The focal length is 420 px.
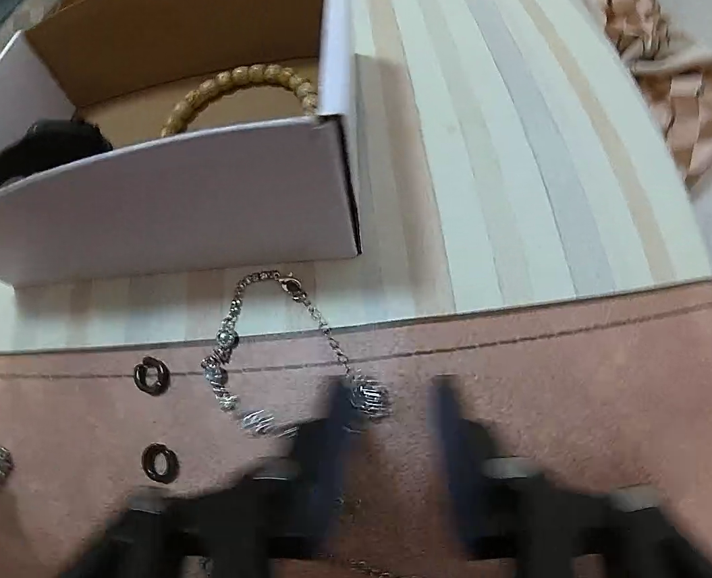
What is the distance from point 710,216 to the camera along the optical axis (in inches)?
16.89

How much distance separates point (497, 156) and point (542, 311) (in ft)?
0.22

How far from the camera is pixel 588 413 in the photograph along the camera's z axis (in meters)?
0.12

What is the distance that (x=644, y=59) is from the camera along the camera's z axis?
452mm

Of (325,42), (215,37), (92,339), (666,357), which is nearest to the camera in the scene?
(325,42)

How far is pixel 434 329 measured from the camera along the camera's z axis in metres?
0.14

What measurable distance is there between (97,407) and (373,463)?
0.350 ft

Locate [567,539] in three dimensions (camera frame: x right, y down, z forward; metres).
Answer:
(0.036, 0.044, 0.056)

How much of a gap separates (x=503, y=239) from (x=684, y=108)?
552 millimetres

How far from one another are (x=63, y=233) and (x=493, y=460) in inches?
5.65

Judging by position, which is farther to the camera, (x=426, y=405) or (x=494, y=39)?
(x=494, y=39)

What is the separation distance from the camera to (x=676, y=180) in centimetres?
14.8

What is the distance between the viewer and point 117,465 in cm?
12.6

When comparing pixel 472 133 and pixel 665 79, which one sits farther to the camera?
pixel 665 79

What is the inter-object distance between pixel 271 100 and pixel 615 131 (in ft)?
0.54

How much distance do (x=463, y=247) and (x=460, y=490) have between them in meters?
0.09

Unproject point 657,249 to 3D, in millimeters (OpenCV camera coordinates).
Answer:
(123, -16, 137)

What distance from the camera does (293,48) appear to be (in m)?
0.18

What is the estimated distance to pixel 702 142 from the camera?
0.39 meters

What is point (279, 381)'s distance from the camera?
5.24 inches

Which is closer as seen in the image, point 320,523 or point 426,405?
point 320,523

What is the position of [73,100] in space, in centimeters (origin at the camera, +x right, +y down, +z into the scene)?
(-17.0, -10.9, 18.7)

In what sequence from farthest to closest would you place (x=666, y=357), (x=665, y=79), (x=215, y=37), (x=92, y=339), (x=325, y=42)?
1. (x=665, y=79)
2. (x=215, y=37)
3. (x=92, y=339)
4. (x=666, y=357)
5. (x=325, y=42)
